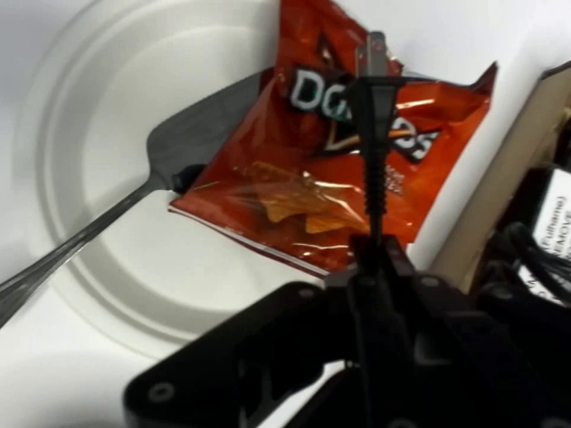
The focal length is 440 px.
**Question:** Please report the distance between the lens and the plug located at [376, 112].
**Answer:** ~15.0 cm

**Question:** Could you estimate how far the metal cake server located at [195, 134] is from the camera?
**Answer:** ~25.0 cm

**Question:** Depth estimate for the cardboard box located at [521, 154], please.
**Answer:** ~26.0 cm

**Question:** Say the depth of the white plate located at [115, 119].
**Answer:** ~24.4 cm

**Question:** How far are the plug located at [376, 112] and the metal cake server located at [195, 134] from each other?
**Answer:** ~13.0 cm

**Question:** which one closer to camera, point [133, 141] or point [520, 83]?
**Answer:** point [133, 141]

